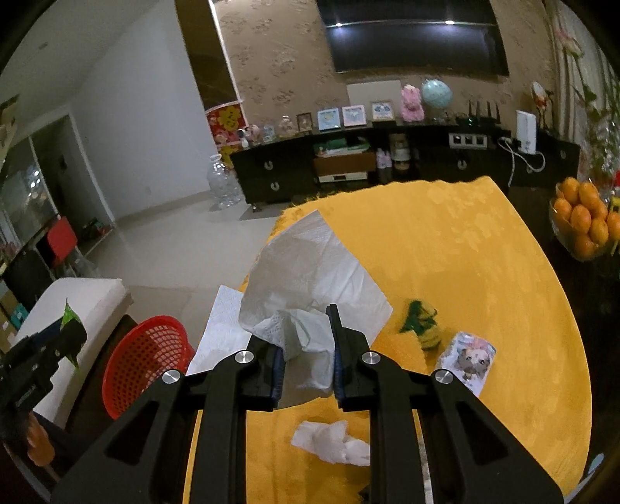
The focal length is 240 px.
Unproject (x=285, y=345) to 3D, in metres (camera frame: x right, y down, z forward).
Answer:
(-0.008, 0.033, 0.084)

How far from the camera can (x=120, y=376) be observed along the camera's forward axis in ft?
0.96

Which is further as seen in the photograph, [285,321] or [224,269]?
[224,269]

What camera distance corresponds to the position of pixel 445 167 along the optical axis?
3.453ft

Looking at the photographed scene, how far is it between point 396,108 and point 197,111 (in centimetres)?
157.9

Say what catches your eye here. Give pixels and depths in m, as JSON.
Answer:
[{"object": "yellow-clothed tabletop", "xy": [464, 263], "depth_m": 0.311}, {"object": "crumpled white paper tissue", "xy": [310, 294], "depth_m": 0.103}]

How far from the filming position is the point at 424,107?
1.05 m

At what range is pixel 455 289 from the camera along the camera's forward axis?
282mm

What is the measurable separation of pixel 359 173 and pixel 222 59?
1382 mm

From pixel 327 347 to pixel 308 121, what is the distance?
1.39m

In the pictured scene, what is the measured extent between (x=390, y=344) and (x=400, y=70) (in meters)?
1.69

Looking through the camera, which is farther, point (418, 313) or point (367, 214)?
point (367, 214)

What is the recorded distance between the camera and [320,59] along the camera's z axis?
121.7 cm

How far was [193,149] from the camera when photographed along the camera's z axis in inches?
73.16

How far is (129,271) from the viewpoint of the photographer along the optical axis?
4.812ft

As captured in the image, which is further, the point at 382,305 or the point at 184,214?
the point at 184,214

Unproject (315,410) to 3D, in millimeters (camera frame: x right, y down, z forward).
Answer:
(8, 158, 207)

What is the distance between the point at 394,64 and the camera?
1046mm
